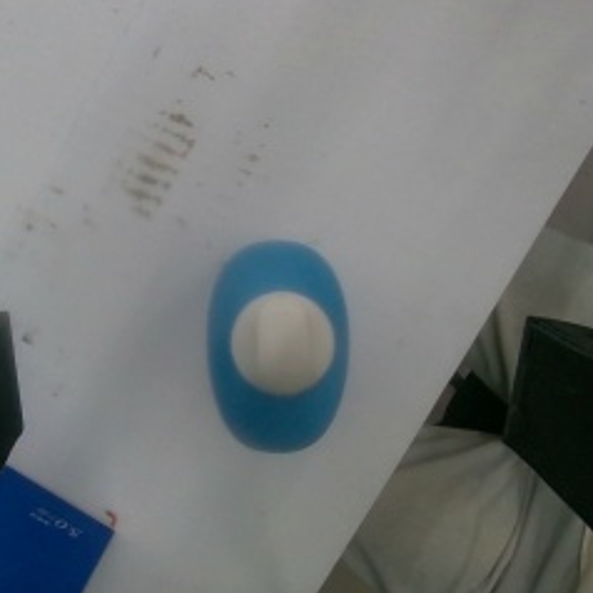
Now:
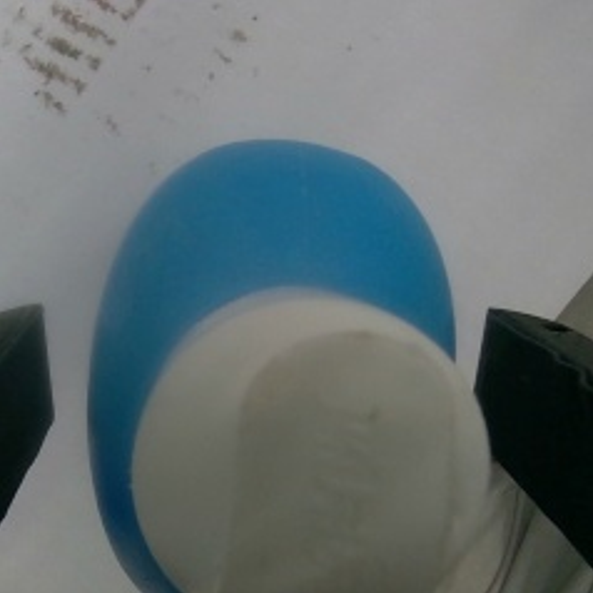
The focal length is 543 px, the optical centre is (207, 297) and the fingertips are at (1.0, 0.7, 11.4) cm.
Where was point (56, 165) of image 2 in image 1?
[148, 251]
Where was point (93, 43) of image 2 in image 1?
[164, 174]
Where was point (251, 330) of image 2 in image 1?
[253, 305]
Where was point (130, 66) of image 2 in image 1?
[189, 184]
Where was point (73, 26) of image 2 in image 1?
[152, 165]
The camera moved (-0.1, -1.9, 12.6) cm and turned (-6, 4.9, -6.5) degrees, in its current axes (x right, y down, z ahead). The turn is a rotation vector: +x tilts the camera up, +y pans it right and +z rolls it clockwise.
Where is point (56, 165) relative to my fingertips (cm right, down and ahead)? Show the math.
Match in image 1: (148, 251)
Lens distortion: small
With the camera's turn undone = (148, 251) rotated by (6, -4.9, 6.5) degrees = (108, 183)
Disparity in x = 108 − 56 = 52 px
Pixels from centre = 108 − 207 = -99 px
Depth = (focal length × move right − pixels from centre × move ahead) ÷ disparity = (543 × (-0.1) − (-99) × 12.6) ÷ 52 = (-54.3 − (-1247.4)) ÷ 52 = 1193.1 ÷ 52 = 22.9 cm
Right of the camera = (x − centre x) × depth ÷ focal length = (56 − 207) × 22.9 ÷ 543 = -6.4 cm
Down from the camera = (y − centre y) × depth ÷ focal length = (165 − 297) × 22.9 ÷ 543 = -5.6 cm
From the fingertips = (right, down, depth) − fingertips = (-6.4, -5.6, 22.9) − (1.0, 0.7, 11.4) = (-7.4, -6.3, 11.5) cm
Would the fingertips close on that exact spot? no
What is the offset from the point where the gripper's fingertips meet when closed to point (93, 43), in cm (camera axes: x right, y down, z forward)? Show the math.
Match in image 1: (164, 174)
Lens distortion: small
With the camera's turn undone = (164, 174) rotated by (6, -4.9, 6.5) degrees = (133, 104)
Disparity in y = 104 − 43 = 61 px
Pixels from centre = 104 − 297 = -193 px
Depth = (focal length × move down − pixels from centre × move ahead) ÷ disparity = (543 × (-1.9) − (-193) × 12.6) ÷ 61 = (-1031.7 − (-2431.8)) ÷ 61 = 1400.1 ÷ 61 = 23.0 cm
Right of the camera = (x − centre x) × depth ÷ focal length = (93 − 207) × 23.0 ÷ 543 = -4.8 cm
Down from the camera = (y − centre y) × depth ÷ focal length = (43 − 297) × 23.0 ÷ 543 = -10.8 cm
From the fingertips = (right, down, depth) − fingertips = (-4.8, -10.8, 23.0) − (1.0, 0.7, 11.4) = (-5.8, -11.5, 11.6) cm
Would the fingertips close on that exact spot? no
